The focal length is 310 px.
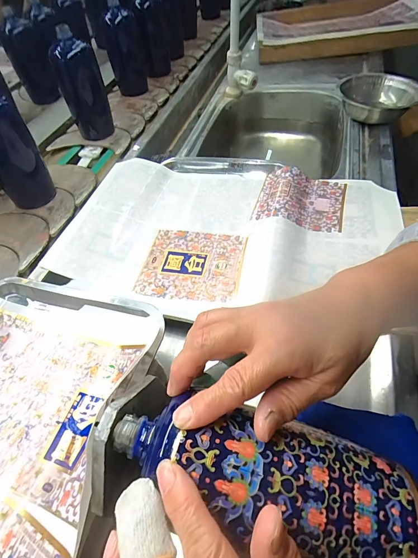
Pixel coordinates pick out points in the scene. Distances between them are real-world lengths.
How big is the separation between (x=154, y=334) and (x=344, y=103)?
24.17 inches

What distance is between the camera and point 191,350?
0.20m

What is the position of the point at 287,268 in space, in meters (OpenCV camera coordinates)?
(0.104, -0.014, 0.416)

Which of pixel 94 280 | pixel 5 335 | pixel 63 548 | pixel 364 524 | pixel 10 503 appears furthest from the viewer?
pixel 94 280

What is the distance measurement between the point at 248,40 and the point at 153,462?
1311mm

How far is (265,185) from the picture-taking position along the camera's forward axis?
21.43 inches

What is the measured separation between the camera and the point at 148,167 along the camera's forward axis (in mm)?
593

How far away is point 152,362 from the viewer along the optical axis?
320 mm

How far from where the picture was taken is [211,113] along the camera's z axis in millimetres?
777

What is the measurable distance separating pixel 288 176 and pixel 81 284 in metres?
0.37

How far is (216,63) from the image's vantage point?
2.963ft

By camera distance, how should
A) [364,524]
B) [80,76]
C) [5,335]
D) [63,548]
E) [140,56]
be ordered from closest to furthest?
[364,524] → [63,548] → [5,335] → [80,76] → [140,56]

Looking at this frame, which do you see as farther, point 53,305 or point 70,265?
point 70,265

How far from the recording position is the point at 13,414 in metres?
0.31

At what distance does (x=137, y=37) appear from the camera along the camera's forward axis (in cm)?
79.2

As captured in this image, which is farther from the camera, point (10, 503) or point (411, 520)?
point (10, 503)

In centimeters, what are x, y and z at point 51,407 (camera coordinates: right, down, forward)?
(-15.4, 12.5, 30.6)

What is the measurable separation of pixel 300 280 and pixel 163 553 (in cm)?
32.4

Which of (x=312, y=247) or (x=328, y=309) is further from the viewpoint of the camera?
(x=312, y=247)

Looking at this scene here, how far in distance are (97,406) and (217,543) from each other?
0.616ft

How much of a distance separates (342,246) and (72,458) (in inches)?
15.92

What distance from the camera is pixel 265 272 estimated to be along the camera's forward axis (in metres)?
0.41

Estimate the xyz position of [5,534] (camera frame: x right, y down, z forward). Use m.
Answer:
(-0.159, 0.200, 0.245)
